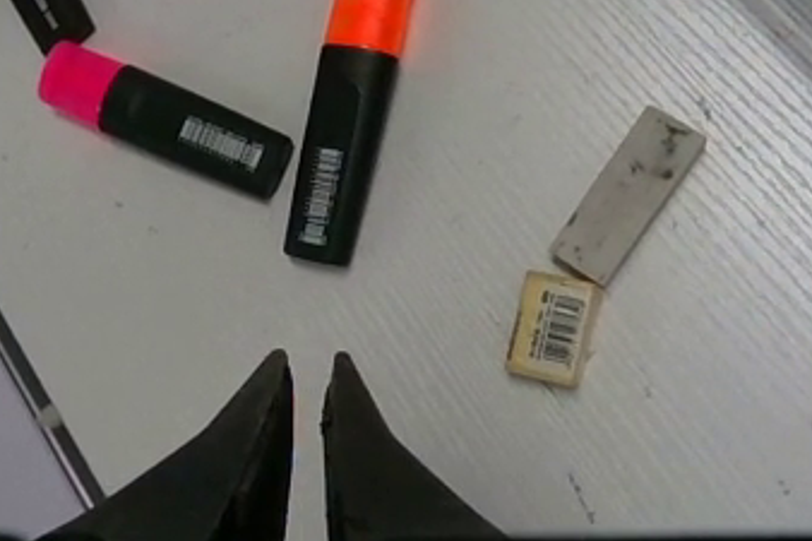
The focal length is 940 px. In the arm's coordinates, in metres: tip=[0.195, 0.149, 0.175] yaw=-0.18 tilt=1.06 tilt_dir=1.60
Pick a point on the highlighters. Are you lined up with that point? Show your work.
Highlighters: pixel (356, 114)
Spot straight below the gripper: (504, 388)
Error right in the image ~ -0.045 m
Error up in the image ~ 0.090 m
Image right, in the arm's axes = (cos(yaw), sin(yaw)) = (cos(-0.18), sin(-0.18)) = (0.984, -0.179)
Image up, in the arm's axes = (-sin(yaw), cos(yaw)) = (0.179, 0.984)
Move = error right * image right + error up * image up = -0.045 * (0.984, -0.179) + 0.090 * (0.179, 0.984) = (-0.028, 0.097) m
Target = tip + move = (0.195, 0.149) + (-0.028, 0.097) = (0.167, 0.246) m
Length of the move = sqrt((-0.028)**2 + 0.097**2) = 0.101 m
Lined up (within 0.02 m)? 0.101 >= 0.02, so no
